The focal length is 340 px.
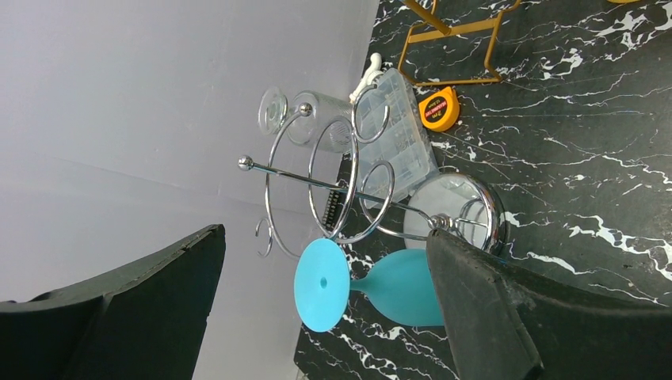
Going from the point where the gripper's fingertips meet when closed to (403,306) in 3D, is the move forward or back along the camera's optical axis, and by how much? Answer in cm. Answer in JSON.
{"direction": "forward", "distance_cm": 16.7}

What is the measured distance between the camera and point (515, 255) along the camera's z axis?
396 millimetres

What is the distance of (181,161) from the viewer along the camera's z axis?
0.54 m

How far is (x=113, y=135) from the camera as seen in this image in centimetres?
48.2

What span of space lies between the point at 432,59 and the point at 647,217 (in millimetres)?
361

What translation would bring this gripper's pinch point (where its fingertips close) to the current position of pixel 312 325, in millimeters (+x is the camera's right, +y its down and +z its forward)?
(-12, 90, 128)

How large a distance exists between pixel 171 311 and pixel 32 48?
0.51 metres

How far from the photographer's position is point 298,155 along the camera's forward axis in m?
0.64

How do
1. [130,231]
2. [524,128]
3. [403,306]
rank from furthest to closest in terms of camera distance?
[130,231], [524,128], [403,306]

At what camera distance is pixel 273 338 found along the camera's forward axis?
2.225 feet

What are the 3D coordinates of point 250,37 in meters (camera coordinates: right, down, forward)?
(-0.133, -0.259, 0.567)

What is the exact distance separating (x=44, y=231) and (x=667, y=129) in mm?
718

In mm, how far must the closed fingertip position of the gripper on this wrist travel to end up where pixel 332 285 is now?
139

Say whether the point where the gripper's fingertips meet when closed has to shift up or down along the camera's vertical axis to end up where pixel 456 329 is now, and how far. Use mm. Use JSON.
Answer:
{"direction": "down", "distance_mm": 29}

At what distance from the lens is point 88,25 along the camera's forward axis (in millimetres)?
449

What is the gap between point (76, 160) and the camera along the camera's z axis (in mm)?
463

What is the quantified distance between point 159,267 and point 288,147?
54.6cm

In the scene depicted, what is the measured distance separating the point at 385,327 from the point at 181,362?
468 mm

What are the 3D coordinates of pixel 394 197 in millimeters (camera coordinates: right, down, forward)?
(100, 7, 531)

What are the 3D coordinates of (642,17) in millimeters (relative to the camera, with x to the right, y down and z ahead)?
(314, -177, 341)

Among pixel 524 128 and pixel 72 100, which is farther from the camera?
pixel 72 100

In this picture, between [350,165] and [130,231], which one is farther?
[350,165]

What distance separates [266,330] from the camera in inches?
26.21

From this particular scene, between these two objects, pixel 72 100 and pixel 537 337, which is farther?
pixel 72 100

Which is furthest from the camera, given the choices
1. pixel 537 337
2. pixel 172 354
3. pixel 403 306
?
pixel 403 306

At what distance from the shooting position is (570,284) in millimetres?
348

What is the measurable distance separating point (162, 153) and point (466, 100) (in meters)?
0.46
